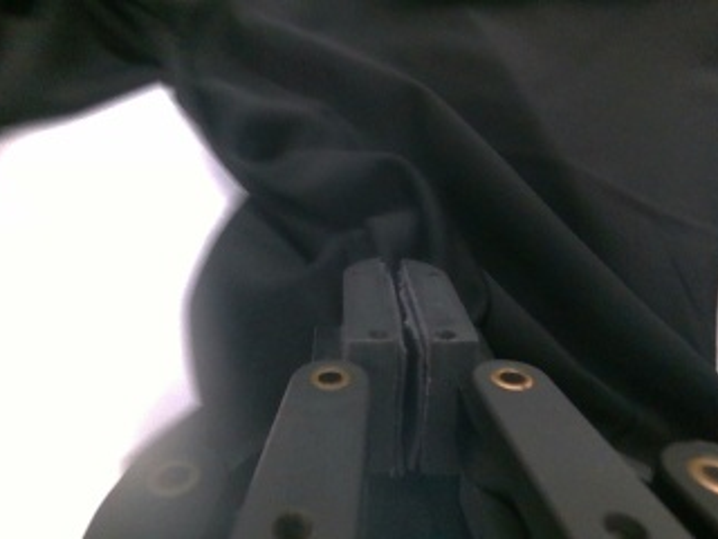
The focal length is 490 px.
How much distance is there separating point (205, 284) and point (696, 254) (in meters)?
0.13

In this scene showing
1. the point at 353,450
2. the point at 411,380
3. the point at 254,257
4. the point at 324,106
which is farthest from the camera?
the point at 324,106

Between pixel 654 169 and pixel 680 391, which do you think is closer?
pixel 680 391

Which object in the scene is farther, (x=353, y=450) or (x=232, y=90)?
(x=232, y=90)

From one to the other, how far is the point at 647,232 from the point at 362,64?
0.10 meters

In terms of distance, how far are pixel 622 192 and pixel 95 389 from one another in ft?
0.53

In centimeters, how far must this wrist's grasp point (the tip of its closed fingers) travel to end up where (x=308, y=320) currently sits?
1.9

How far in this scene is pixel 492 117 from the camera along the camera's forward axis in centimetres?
16.6

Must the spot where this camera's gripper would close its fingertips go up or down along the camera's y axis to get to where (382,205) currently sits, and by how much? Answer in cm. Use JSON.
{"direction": "up", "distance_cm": 2.5}

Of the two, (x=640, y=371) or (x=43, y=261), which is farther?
(x=43, y=261)

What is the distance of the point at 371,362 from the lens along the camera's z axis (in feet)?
0.26

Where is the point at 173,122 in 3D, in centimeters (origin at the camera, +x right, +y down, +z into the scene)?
(-6.9, -5.4, 17.9)

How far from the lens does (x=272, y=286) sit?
0.12m

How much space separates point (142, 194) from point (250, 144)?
40mm

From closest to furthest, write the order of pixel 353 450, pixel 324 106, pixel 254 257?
pixel 353 450 < pixel 254 257 < pixel 324 106

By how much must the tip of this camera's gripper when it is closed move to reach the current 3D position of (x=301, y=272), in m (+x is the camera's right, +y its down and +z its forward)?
(-0.021, -0.006, 0.014)

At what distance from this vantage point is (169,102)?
184 millimetres

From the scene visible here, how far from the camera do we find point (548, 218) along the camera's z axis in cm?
12.5

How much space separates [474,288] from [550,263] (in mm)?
19

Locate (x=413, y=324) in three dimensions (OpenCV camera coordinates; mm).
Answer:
(10, 10, 86)

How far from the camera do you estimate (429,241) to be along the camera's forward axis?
0.13 meters

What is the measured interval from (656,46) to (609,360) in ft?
0.46

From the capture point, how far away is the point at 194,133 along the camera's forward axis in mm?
176

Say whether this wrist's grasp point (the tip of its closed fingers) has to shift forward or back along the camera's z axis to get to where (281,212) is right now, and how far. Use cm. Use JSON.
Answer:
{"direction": "forward", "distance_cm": 3.1}

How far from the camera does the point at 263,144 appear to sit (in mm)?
162

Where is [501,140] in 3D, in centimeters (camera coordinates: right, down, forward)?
(4.7, -4.2, 16.2)

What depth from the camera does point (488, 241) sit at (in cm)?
13.2
